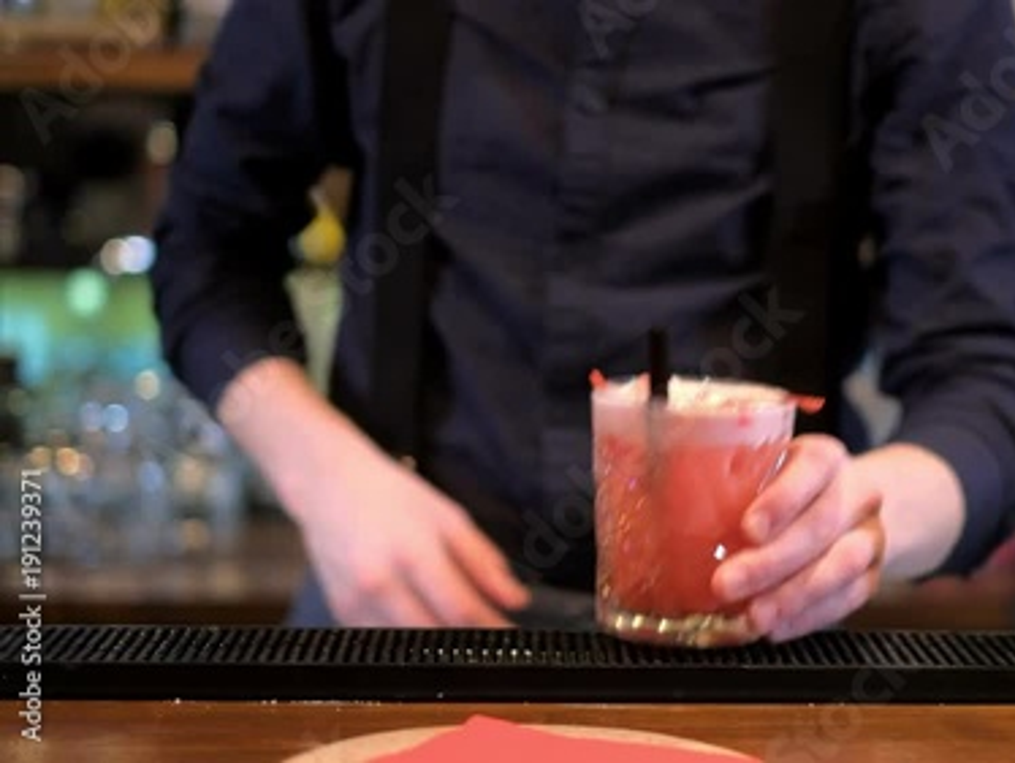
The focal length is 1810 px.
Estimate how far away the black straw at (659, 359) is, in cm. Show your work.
Edge pixels: (658, 327), (660, 401)
True size ≈ 4.3 cm
Size in pixels = √((660 − 658)² + (401 − 327)²) = 74 px
Distance from the camera = focal length × true size / size in pixels = 1810 × 4.3 / 74 = 105.2 cm
